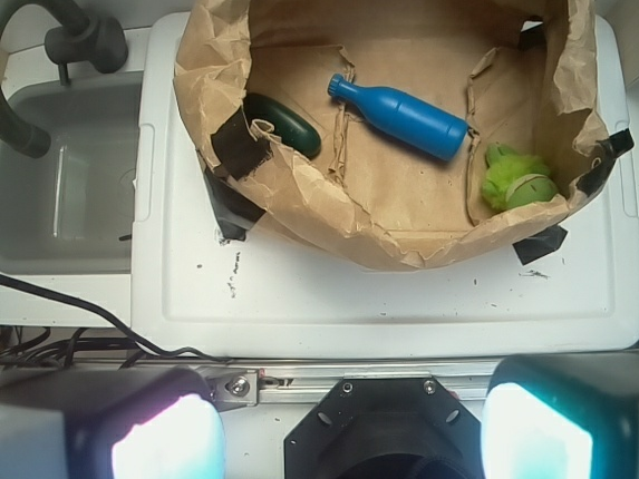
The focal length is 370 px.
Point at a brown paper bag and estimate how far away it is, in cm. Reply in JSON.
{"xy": [373, 201], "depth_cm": 29.7}
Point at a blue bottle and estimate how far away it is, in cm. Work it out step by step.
Position in the image: (403, 116)
Edge pixels: (330, 81), (461, 143)
Apparent size = √((461 − 330)² + (143 − 81)²) = 145 px
Actual size ≈ 11.1 cm
Distance from the camera = focal length × actual size ÷ apparent size = 370 × 11.1 ÷ 145 = 28.3 cm
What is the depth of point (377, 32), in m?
0.301
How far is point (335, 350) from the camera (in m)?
0.289
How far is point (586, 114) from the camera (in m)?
0.186
